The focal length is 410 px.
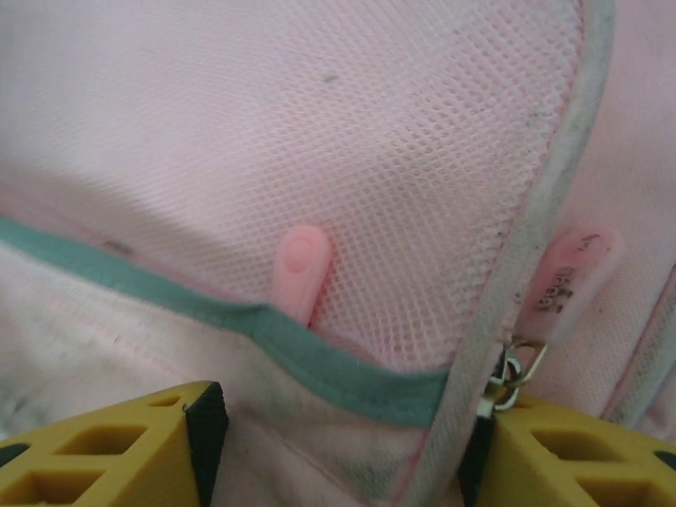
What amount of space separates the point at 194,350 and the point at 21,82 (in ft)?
0.363

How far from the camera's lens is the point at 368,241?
0.090m

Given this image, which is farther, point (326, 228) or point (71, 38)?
point (71, 38)

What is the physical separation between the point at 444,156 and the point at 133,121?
9.0cm

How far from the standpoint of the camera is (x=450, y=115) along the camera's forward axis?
8.8cm

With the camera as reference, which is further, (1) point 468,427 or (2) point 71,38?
(2) point 71,38

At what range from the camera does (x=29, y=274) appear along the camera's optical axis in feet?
0.390

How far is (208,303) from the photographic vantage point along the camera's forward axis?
0.098m

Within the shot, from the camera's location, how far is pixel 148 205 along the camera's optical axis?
11.2 centimetres

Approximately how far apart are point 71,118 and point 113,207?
35mm

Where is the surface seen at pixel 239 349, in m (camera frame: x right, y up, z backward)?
(-0.023, -0.023, -0.096)

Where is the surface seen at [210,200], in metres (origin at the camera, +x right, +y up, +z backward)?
(-0.033, 0.013, -0.105)

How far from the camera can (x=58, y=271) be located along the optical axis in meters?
0.114

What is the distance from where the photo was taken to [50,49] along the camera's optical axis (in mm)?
133

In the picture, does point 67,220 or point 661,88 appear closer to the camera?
point 661,88

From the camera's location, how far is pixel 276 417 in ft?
0.300
